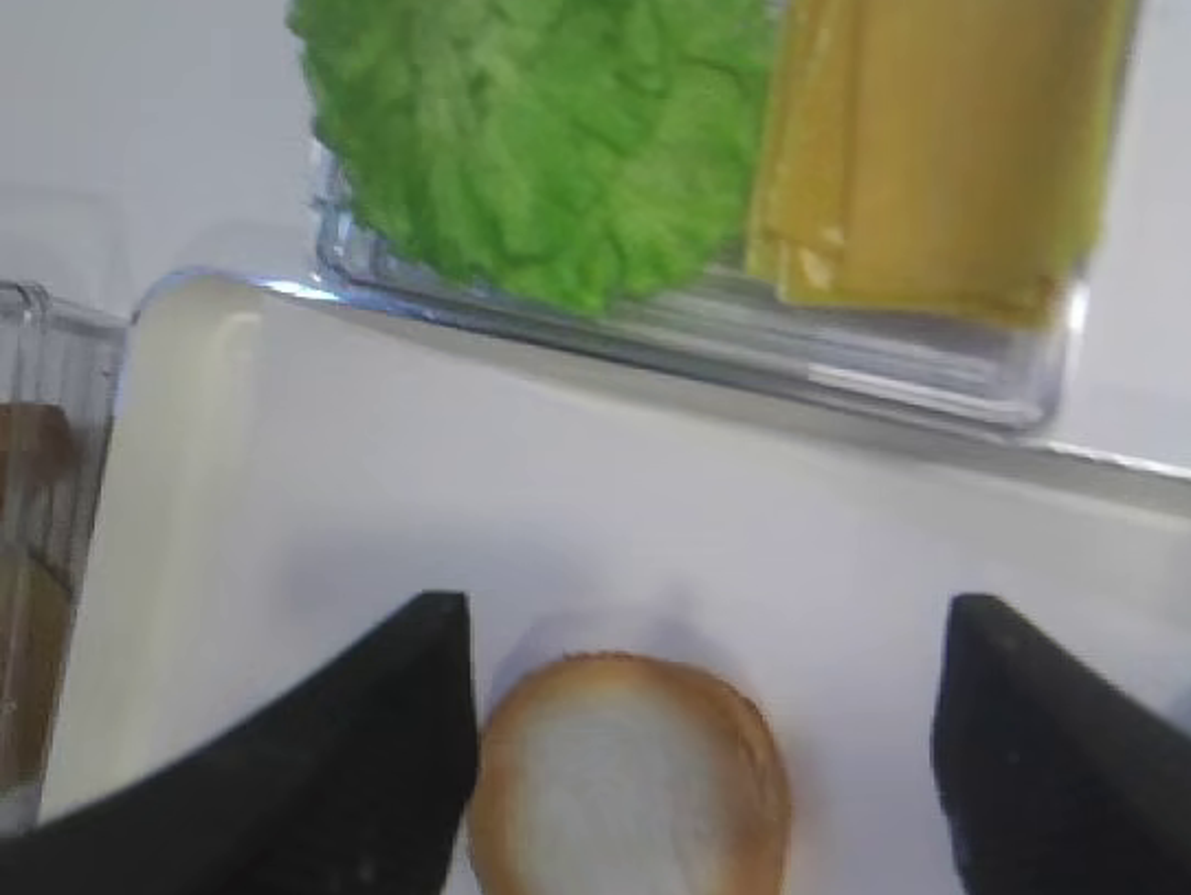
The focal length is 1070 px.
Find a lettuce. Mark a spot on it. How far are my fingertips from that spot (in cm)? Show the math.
Where the fingertips would meet: pixel (705, 672), depth ~ 12.2 cm
Lettuce: pixel (539, 124), depth ~ 29.2 cm
Ahead = object depth - fingertip depth = 29.2 - 12.2 = 17.0 cm
Right of the fingertips ~ -4.6 cm
Down from the fingertips ~ -11.4 cm
Distance = sqrt(ahead**2 + right**2 + down**2) = sqrt(17.0**2 + (-4.6)**2 + (-11.4)**2) = 21.0 cm
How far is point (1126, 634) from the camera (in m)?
0.29
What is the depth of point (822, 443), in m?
0.32
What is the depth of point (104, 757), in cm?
37.4
